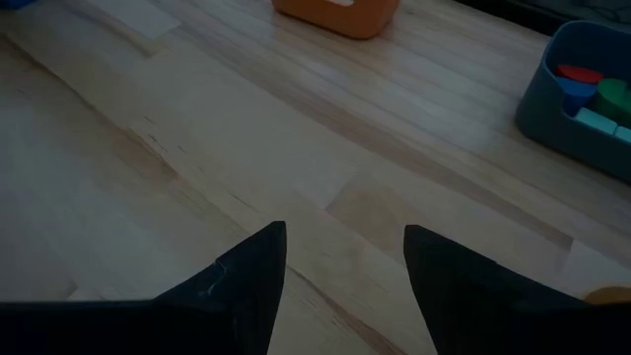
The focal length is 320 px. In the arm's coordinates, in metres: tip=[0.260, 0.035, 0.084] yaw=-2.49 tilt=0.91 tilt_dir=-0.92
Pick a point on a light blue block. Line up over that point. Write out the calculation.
Light blue block: pixel (596, 123)
Where the gripper would land: (337, 299)
Error right in the image ≈ 0.211 m
Error up in the image ≈ 0.130 m
Image right, in the arm's axes = (cos(yaw), sin(yaw)) = (cos(-2.49), sin(-2.49)) = (-0.795, -0.606)
Image up, in the arm's axes = (-sin(yaw), cos(yaw)) = (0.606, -0.795)
Move = error right × image right + error up × image up = 0.211 × (-0.795, -0.606) + 0.130 × (0.606, -0.795) = (-0.089, -0.231) m
Goal = tip + move = (0.260, 0.035) + (-0.089, -0.231) = (0.171, -0.196) m
Distance to move = √((-0.089)² + (-0.231)²) = 0.248 m
Lined up before moving (within 0.02 m)? 0.248 ≥ 0.02, so no
